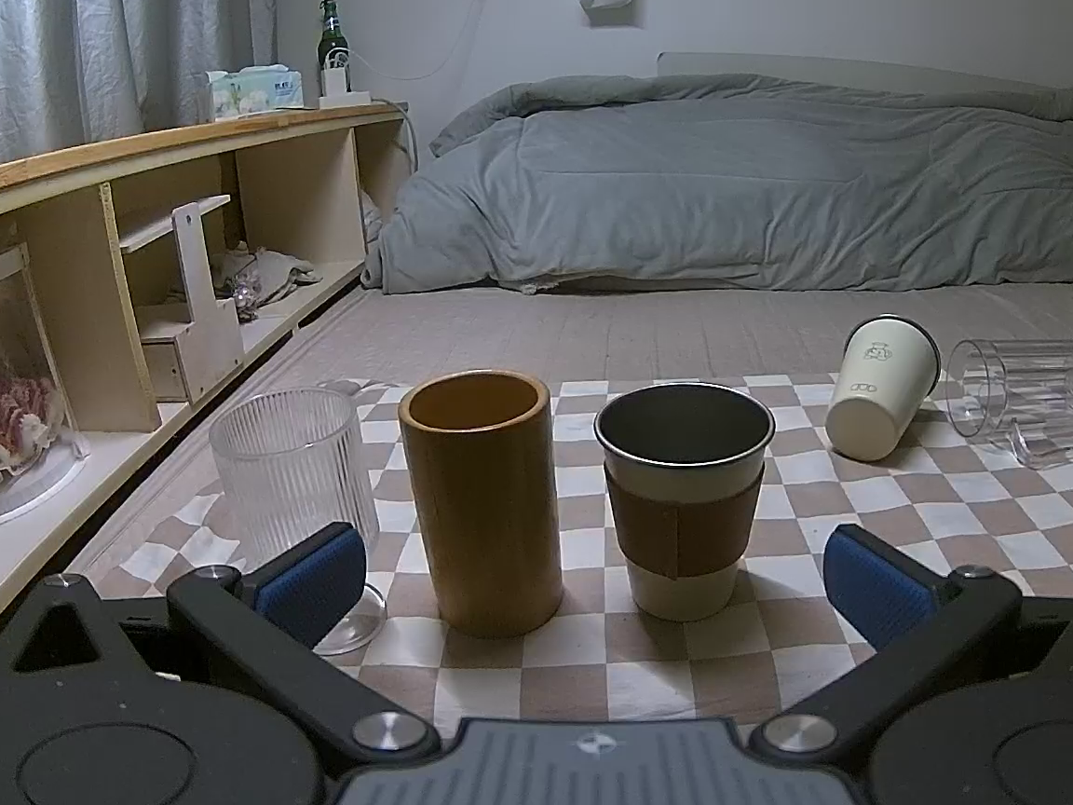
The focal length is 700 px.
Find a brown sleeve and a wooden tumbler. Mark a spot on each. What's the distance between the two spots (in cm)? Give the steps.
Brown sleeve: pixel (686, 534), depth ≈ 30.8 cm
Wooden tumbler: pixel (484, 498), depth ≈ 30.1 cm
Gap across the image ≈ 9.2 cm
Depth gap = 30.8 - 30.1 = 0.7 cm
Total distance = √(gap across the image² + depth gap²) = √(9.2² + 0.7²) = 9.2 cm
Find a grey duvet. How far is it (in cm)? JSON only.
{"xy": [829, 190], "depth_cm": 115.1}
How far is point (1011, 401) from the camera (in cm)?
46.1
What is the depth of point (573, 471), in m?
0.483
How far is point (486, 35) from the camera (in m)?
1.387
